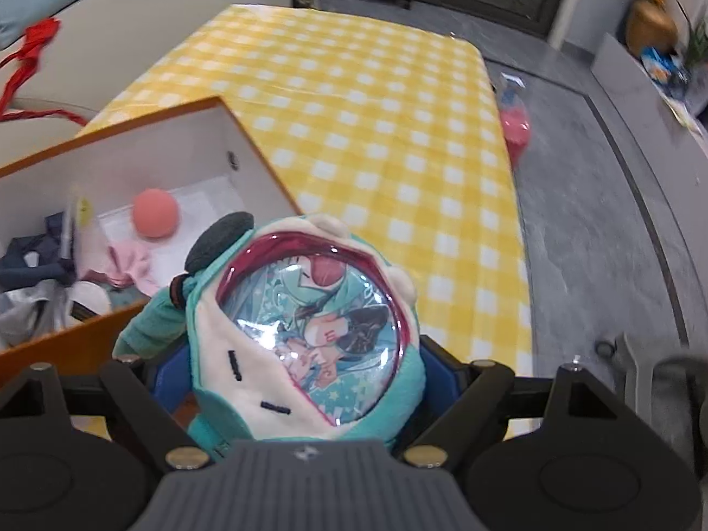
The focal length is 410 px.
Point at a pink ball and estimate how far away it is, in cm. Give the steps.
Pixel: (155, 213)
Edge pixels: (155, 188), (155, 240)
Apparent size = 240 - 188 = 52 px
Real size ~ 5.4 cm
Depth = focal length * real size / apparent size = 410 * 5.4 / 52 = 42.6 cm
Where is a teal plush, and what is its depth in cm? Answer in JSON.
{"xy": [308, 340], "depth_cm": 13.0}
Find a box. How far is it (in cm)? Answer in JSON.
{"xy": [255, 158], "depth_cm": 35.8}
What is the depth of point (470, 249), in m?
0.444
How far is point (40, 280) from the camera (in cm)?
34.2
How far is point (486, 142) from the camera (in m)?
0.579
